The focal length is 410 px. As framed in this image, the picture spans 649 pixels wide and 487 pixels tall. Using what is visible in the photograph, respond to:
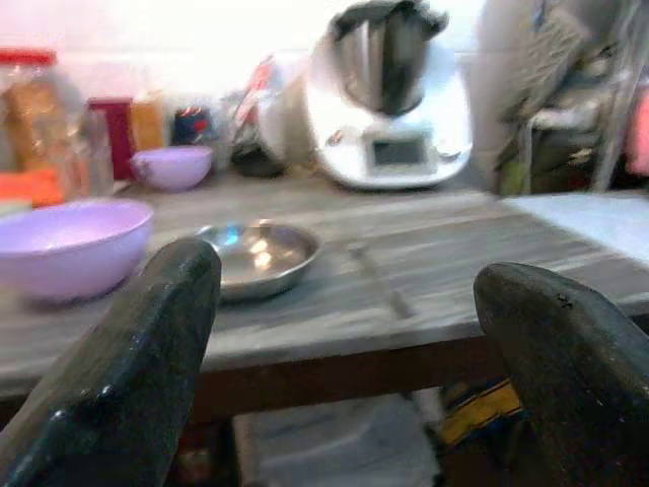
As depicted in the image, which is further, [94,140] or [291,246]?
[94,140]

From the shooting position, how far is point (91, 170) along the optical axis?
21.89 inches

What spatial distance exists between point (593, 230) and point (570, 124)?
331 millimetres

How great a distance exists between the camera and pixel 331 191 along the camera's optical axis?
2.350 ft

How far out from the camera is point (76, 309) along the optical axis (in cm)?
34.8

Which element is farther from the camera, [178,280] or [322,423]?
[322,423]

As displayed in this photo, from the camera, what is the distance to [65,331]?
0.321 meters

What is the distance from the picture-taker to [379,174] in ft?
2.232

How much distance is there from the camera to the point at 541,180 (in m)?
0.859

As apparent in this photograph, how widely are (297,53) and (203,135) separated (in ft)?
0.908

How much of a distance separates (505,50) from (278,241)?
844mm

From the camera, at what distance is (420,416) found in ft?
2.772

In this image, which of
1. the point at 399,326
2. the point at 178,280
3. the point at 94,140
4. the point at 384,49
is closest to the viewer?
the point at 178,280

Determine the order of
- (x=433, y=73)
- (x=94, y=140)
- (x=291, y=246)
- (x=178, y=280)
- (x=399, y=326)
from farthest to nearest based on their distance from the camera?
(x=433, y=73) → (x=94, y=140) → (x=291, y=246) → (x=399, y=326) → (x=178, y=280)

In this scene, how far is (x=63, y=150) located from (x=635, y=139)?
0.835 meters

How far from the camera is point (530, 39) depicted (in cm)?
85.7

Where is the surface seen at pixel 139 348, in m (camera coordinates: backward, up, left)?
(-0.061, -0.016, 0.028)

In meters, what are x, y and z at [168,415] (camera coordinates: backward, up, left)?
(-0.071, -0.030, 0.027)

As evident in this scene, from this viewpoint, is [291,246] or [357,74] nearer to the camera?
[291,246]

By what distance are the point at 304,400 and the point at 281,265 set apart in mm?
137

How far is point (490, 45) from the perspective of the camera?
3.126 ft

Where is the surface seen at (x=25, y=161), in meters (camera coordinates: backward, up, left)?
(-0.761, 0.150, 0.560)

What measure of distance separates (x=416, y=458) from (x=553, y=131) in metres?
0.683
